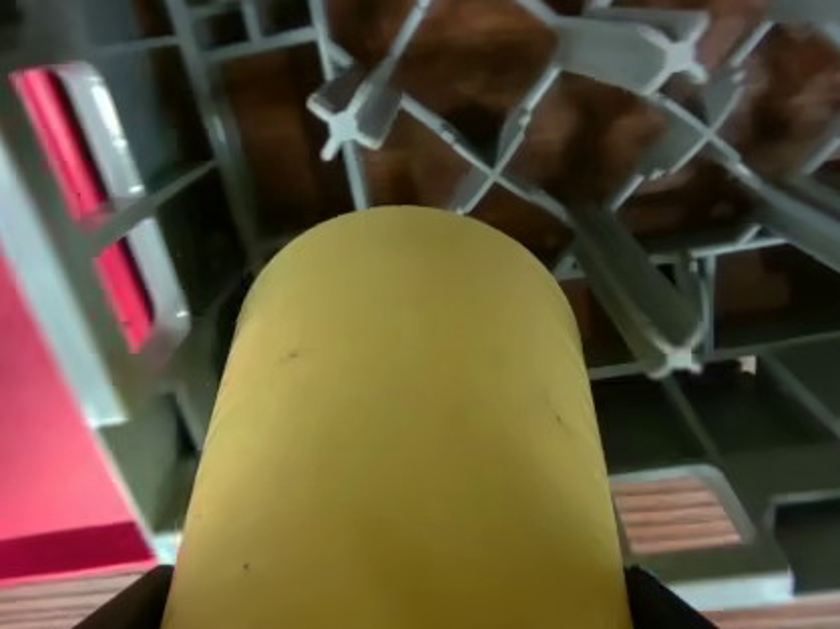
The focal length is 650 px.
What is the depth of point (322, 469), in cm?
7.4
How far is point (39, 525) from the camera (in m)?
0.275
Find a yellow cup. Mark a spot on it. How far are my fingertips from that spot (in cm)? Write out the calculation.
Where the fingertips would meet: pixel (394, 599), depth ~ 9.5 cm
Yellow cup: pixel (398, 483), depth ~ 7.2 cm
Ahead = object depth - fingertip depth = 7.2 - 9.5 = -2.3 cm
Right of the fingertips ~ 0.1 cm
Down from the fingertips ~ -2.1 cm
Distance = sqrt(ahead**2 + right**2 + down**2) = sqrt((-2.3)**2 + 0.1**2 + (-2.1)**2) = 3.1 cm
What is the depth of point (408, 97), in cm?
17.9
